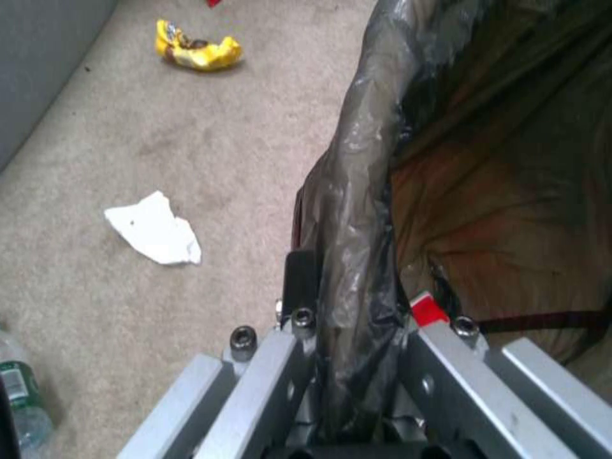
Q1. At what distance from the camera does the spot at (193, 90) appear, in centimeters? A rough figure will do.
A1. In camera coordinates, the spot at (193, 90) has a depth of 62 cm.

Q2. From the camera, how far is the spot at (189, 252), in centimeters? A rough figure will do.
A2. The spot at (189, 252) is at a depth of 43 cm.

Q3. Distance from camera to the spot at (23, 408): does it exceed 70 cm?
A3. No

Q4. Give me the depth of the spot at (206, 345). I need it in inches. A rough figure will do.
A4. The spot at (206, 345) has a depth from the camera of 15 in.

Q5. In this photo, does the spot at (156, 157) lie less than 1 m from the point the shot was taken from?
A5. Yes

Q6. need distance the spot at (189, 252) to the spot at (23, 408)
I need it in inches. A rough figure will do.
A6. The straight-line distance between the spot at (189, 252) and the spot at (23, 408) is 8 in.

